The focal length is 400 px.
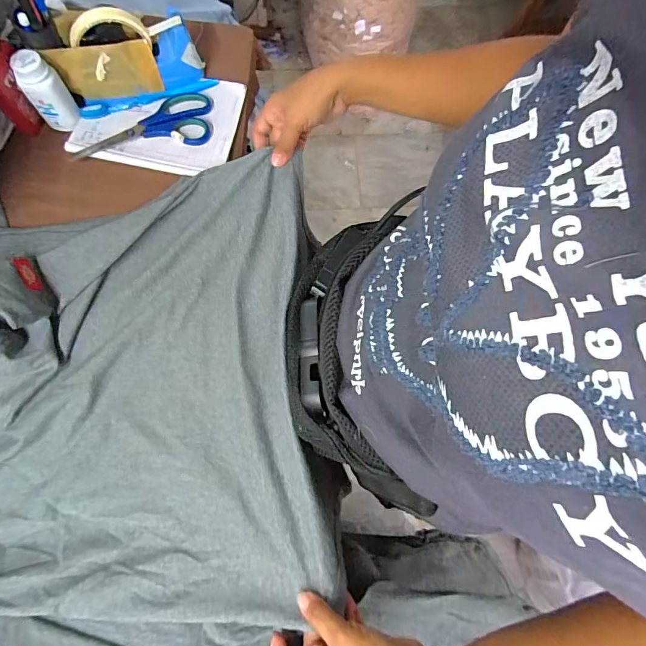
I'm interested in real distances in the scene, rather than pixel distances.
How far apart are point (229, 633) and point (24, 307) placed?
0.380 m

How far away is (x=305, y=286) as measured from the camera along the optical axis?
15.59 inches

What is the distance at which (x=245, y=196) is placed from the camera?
1.504 ft

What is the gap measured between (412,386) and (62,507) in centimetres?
38.9

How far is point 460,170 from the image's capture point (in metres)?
0.210

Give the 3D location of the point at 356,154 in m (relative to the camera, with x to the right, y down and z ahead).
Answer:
(0.121, -0.644, 1.469)

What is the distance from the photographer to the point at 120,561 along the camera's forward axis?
405mm

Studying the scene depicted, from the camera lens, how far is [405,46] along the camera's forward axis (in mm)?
1339

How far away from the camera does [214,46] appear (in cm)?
54.5

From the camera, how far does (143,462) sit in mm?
430

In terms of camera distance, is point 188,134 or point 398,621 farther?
point 188,134

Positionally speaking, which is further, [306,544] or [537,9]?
[537,9]

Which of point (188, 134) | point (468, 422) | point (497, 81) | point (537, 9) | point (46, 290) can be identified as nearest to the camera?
point (468, 422)

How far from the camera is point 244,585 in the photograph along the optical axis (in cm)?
39.1

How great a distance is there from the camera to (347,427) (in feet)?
1.126

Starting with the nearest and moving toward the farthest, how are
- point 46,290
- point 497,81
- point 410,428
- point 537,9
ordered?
point 410,428 < point 497,81 < point 46,290 < point 537,9

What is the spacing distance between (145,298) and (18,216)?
197 mm

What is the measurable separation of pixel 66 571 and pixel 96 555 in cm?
2.8

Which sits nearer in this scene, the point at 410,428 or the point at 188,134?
the point at 410,428

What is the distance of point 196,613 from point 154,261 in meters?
0.361

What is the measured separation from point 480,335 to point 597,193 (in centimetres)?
7.4

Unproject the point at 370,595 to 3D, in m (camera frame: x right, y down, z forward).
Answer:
(0.046, 0.274, 0.436)

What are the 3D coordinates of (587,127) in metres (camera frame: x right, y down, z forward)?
(0.105, -0.079, 0.163)
